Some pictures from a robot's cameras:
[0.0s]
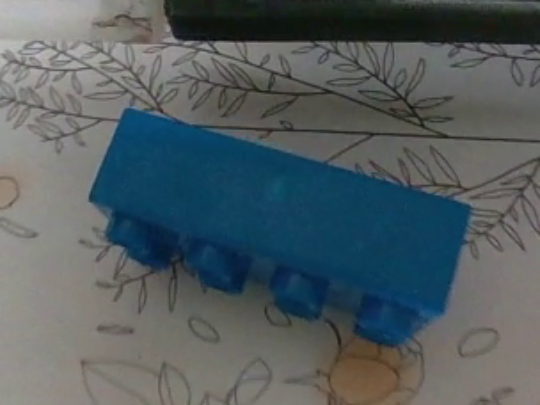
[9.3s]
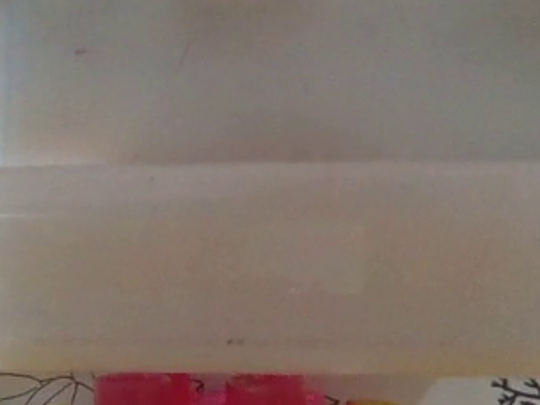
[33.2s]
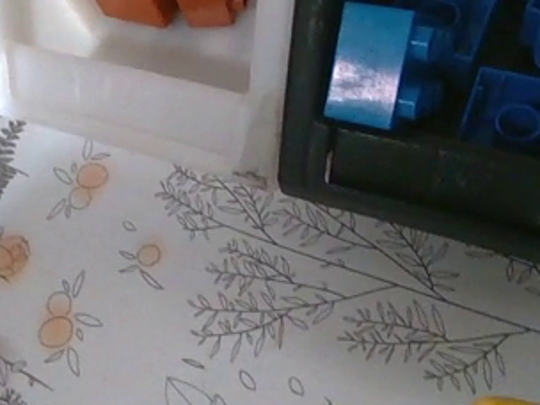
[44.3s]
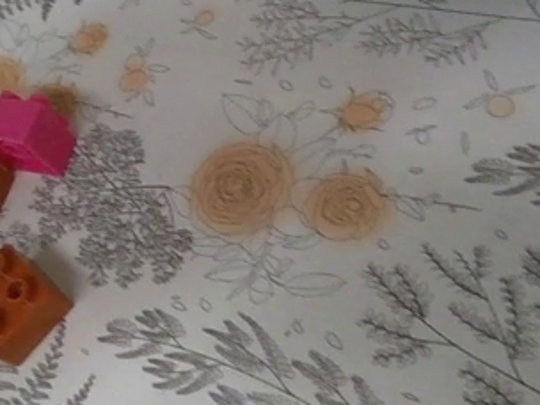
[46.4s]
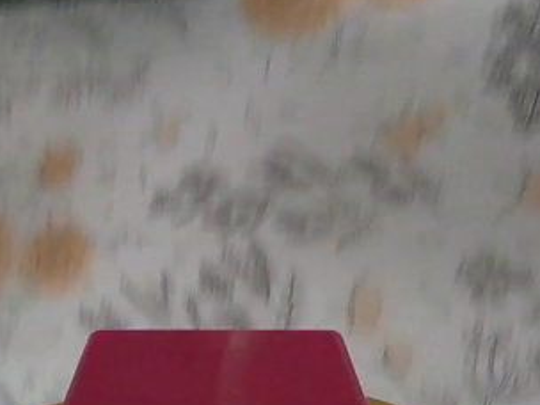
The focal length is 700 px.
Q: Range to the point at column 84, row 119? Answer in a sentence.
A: I'd say 28.1 cm.
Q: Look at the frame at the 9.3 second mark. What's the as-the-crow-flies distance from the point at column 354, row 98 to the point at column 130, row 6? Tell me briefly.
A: Roughly 3.9 cm.
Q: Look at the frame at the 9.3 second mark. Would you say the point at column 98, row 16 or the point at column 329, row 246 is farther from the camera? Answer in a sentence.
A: The point at column 98, row 16 is further.
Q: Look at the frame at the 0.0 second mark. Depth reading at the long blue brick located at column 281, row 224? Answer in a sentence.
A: It's 11.9 cm away.
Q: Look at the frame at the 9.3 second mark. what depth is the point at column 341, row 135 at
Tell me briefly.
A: 10.8 cm.
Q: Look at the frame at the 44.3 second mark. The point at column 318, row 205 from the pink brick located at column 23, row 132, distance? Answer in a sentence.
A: I'd say 11.8 cm.
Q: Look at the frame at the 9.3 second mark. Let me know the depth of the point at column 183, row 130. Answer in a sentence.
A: The camera is 10.8 cm from the point at column 183, row 130.
